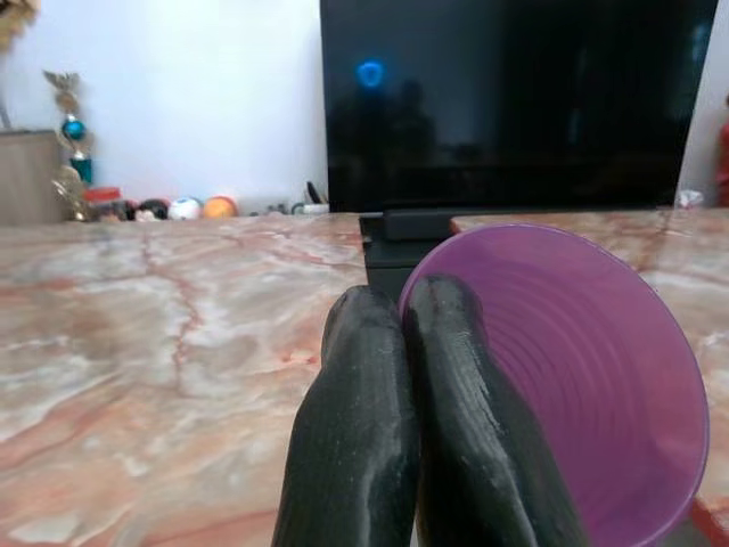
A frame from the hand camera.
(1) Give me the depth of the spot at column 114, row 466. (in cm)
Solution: Around 28.7 centimeters
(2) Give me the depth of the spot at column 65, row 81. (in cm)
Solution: Around 129.5 centimeters
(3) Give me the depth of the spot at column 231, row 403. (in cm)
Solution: Around 34.5 centimeters
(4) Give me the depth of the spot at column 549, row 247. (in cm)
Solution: Around 12.3 centimeters
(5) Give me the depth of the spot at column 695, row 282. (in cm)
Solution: Around 57.8 centimeters
